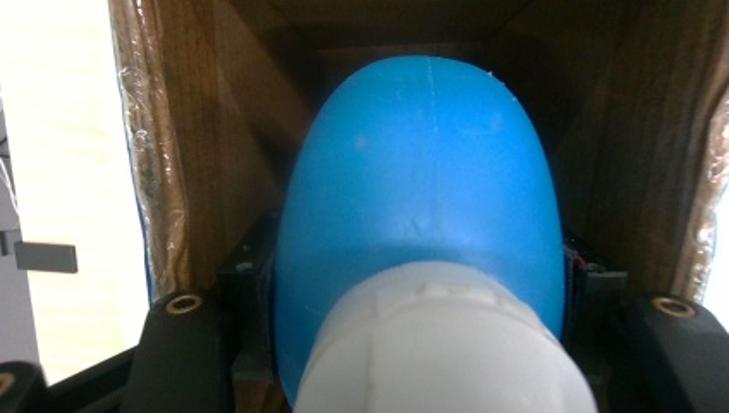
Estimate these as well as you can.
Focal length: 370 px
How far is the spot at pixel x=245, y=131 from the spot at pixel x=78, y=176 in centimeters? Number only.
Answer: 22.6
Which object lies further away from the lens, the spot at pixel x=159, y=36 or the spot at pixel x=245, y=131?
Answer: spot at pixel x=245, y=131
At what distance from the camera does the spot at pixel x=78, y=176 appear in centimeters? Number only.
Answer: 25.8
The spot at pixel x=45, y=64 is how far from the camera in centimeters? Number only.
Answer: 24.5
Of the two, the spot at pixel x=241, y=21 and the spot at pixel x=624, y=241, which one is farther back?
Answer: spot at pixel x=241, y=21
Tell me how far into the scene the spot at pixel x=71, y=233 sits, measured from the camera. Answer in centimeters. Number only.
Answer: 26.7
